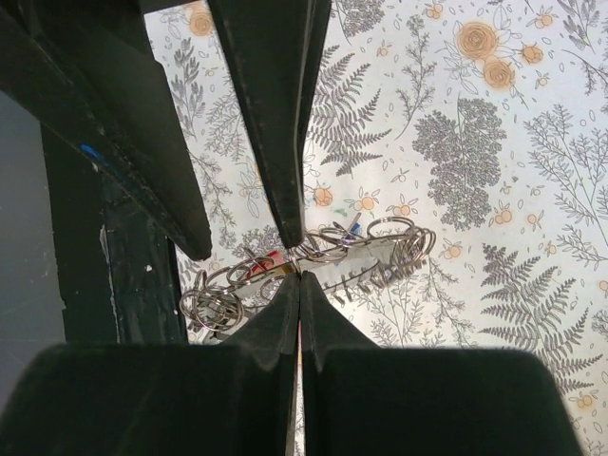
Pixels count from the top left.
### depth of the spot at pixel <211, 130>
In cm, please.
~38.1 centimetres

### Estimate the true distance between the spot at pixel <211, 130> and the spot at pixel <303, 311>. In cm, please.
~32.1 centimetres

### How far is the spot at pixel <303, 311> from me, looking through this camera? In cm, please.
~10.1 centimetres

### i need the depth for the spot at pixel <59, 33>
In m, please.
~0.063 metres

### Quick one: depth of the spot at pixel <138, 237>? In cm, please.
~37.8 centimetres

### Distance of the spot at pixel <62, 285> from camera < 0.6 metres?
yes

